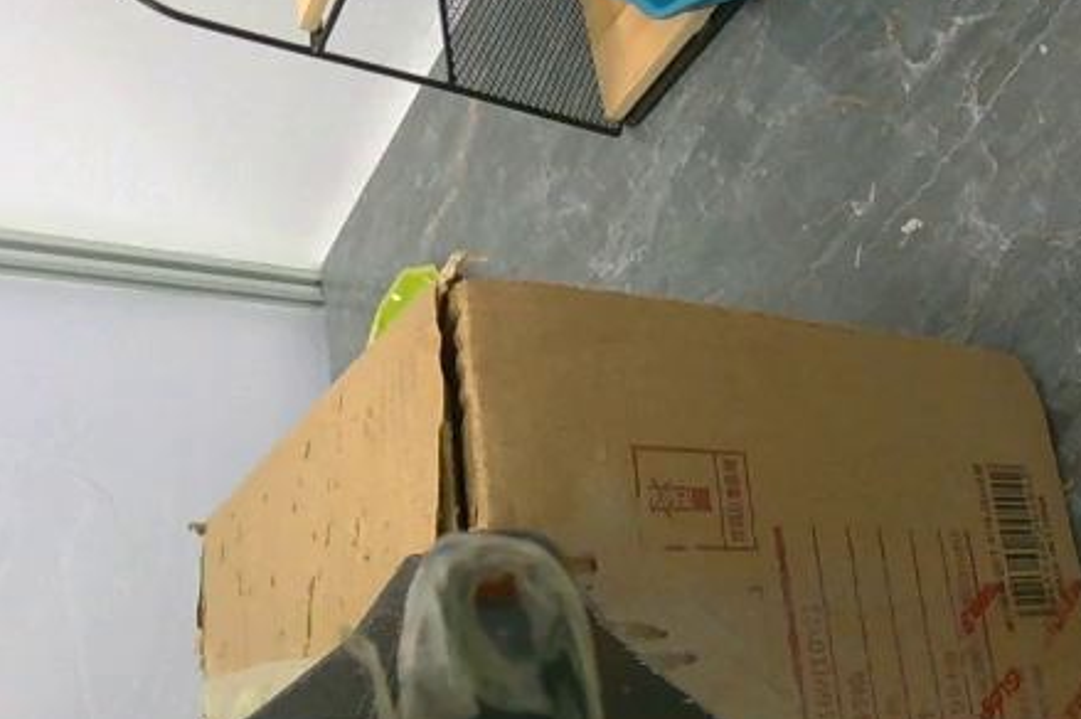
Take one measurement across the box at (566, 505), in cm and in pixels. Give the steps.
Physical size ~ 23.6 cm
Edges: (260, 468), (1078, 568)
Apparent size = sqrt((1078 - 260)**2 + (568 - 468)**2) = 824 px
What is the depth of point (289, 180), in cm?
84.9
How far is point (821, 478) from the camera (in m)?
0.22
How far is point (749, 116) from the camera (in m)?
0.40
